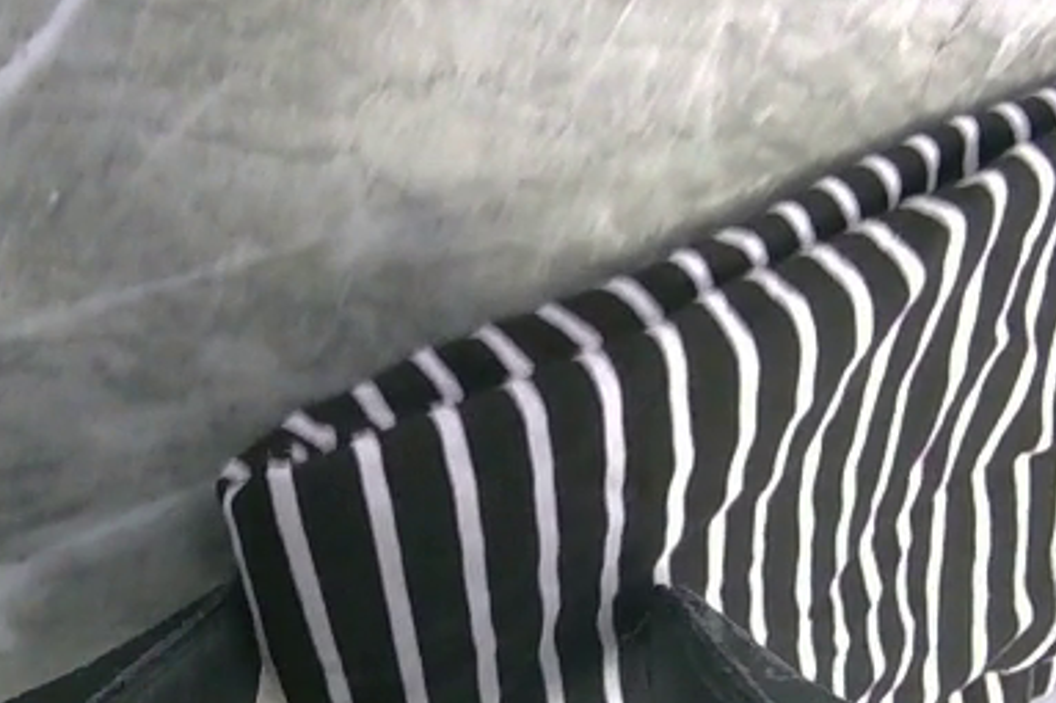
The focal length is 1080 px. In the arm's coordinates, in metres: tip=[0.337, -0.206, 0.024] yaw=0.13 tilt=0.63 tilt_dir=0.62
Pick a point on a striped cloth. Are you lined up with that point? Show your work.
Striped cloth: at (767, 470)
Spot straight below the gripper: (444, 603)
Gap right in the image ~ 0.055 m
Gap up in the image ~ 0.005 m
Image right, in the arm's axes = (cos(yaw), sin(yaw)) = (cos(0.13), sin(0.13)) = (0.992, 0.130)
Image up, in the arm's axes = (-sin(yaw), cos(yaw)) = (-0.130, 0.992)
Move = gap right * image right + gap up * image up = 0.055 * (0.992, 0.130) + 0.005 * (-0.130, 0.992) = (0.054, 0.012) m
Target = tip + move = (0.337, -0.206) + (0.054, 0.012) = (0.391, -0.194) m
Length of the move = sqrt(0.054**2 + 0.012**2) = 0.055 m
Lined up (within 0.02 m)? 0.055 >= 0.02, so no
